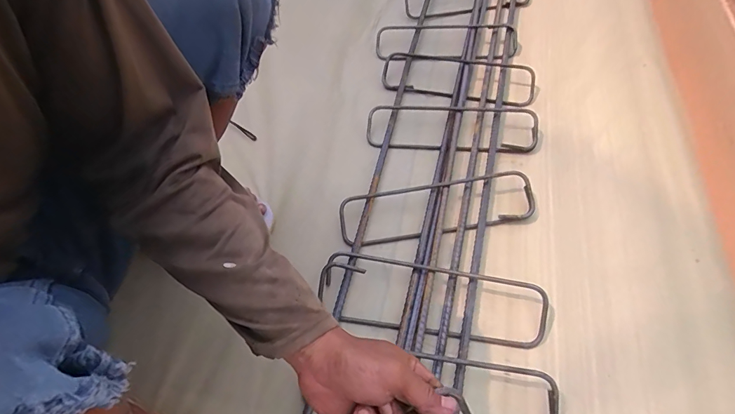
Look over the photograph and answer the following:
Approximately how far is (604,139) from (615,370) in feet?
1.360

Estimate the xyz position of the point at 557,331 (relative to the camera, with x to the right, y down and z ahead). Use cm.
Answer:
(26.0, 17.0, 53.4)

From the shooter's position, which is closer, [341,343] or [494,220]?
[341,343]

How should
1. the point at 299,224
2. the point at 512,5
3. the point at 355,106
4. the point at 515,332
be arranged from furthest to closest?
the point at 512,5 > the point at 355,106 > the point at 299,224 > the point at 515,332

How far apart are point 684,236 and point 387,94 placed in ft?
1.846

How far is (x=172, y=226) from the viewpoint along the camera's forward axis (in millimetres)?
320

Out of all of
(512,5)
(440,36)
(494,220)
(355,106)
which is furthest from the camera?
(512,5)

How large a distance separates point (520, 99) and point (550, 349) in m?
0.500

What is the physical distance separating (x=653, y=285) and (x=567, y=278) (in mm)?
114

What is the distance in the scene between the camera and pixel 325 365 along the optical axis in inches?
11.70

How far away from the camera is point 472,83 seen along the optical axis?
839 millimetres

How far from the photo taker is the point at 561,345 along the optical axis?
0.526m

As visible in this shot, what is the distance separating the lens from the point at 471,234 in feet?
2.027

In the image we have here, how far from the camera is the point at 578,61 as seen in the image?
1062mm

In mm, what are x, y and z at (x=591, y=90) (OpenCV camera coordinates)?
(591, -308, 1033)

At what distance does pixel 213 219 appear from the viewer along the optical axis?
0.327m

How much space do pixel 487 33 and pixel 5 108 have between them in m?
0.920

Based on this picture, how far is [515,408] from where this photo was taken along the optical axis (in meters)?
0.484

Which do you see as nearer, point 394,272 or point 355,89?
point 394,272

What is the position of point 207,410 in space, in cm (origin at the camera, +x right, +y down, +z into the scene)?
(-20.2, 25.7, 49.5)

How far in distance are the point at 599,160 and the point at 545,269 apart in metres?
0.255

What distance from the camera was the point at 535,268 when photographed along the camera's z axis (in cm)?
58.7

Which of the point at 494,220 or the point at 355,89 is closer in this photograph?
the point at 494,220
